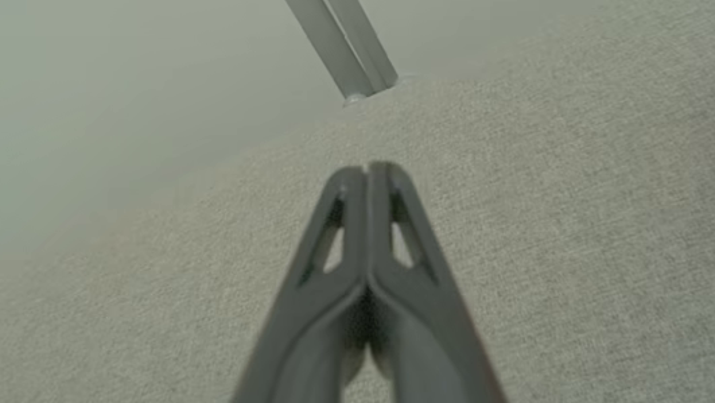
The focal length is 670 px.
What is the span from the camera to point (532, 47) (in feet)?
1.402

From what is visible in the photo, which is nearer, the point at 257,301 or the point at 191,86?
the point at 257,301

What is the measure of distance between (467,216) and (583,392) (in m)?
0.108

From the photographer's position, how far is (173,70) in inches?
32.42

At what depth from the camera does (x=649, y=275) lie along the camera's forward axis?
0.808 feet

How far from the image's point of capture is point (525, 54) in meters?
0.426

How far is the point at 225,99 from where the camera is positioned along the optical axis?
33.18 inches

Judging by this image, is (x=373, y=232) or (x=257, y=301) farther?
(x=257, y=301)

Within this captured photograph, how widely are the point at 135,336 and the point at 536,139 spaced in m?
0.242

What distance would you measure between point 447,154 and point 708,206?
141mm

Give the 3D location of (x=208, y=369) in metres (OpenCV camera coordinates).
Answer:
(-0.070, 0.079, 0.322)

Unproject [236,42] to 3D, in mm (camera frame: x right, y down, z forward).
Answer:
(-147, -195, 794)

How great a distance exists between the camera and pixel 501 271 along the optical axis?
11.03 inches

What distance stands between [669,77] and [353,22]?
490 mm

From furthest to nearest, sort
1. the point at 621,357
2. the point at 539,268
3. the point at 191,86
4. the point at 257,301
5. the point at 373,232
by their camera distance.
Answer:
the point at 191,86, the point at 257,301, the point at 539,268, the point at 621,357, the point at 373,232

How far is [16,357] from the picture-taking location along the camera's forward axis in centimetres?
42.6

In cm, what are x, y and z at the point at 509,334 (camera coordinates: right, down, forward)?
(5.7, 4.9, 25.6)

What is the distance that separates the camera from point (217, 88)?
2.735 feet

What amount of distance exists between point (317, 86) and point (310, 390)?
0.770 metres

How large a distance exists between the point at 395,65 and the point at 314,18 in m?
0.112

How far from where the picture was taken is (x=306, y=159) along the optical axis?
44.9 centimetres

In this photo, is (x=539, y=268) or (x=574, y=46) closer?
(x=539, y=268)

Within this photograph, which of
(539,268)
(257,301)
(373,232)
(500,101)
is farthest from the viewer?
(500,101)
